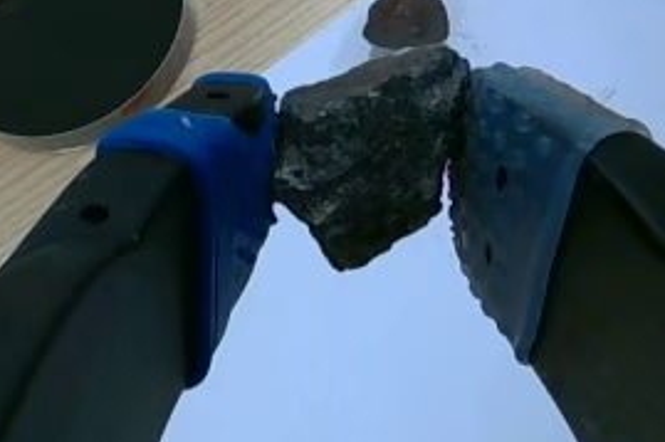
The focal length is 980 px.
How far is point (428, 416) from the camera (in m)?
0.26
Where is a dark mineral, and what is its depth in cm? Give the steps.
Position in the image: (364, 146)
Opposite edges: (275, 197), (462, 127)
Size in pixels = √((462 − 275)² + (197 − 127)²) = 200 px
Physical size ≈ 2.7 cm
Depth = focal length × physical size ÷ size in pixels = 980 × 2.7 ÷ 200 = 13.2 cm
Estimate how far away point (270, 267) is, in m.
0.28
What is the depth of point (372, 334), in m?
0.27
